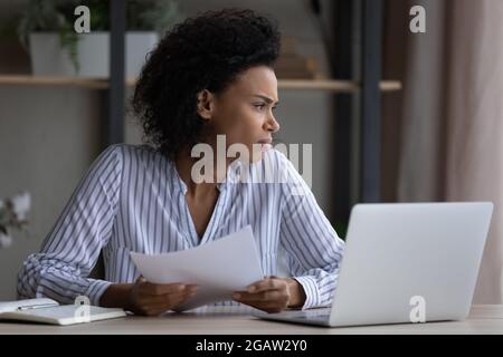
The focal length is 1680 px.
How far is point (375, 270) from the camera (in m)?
2.637
